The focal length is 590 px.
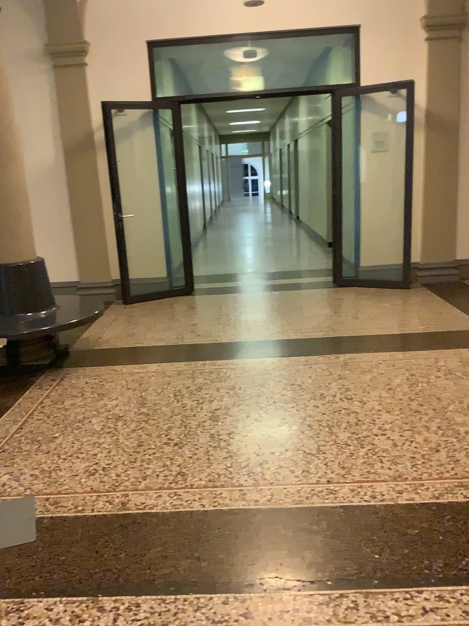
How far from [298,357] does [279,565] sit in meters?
2.50

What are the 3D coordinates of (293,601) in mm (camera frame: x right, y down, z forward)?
(205, 1000, 2051)

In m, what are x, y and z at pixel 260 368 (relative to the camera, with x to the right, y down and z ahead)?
(0.19, 0.42, 4.46)

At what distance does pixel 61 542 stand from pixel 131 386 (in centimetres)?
185

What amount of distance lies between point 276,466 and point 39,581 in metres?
1.26

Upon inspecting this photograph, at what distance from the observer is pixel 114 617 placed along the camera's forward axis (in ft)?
6.59

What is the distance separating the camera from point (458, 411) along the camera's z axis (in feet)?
11.5

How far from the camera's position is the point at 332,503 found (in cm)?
265

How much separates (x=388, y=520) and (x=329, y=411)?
1.18 metres

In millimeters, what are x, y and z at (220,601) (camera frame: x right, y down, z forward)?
(-48, 1009, 2065)

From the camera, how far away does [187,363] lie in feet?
15.3

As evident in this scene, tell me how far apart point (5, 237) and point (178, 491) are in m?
2.86

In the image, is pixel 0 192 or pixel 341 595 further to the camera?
pixel 0 192

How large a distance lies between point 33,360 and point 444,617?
12.2ft

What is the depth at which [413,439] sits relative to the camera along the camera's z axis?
126 inches

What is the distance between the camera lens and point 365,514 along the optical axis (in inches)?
100

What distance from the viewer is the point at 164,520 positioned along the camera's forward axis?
8.43ft

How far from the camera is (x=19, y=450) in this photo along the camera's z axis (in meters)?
3.33

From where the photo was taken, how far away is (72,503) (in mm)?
2751
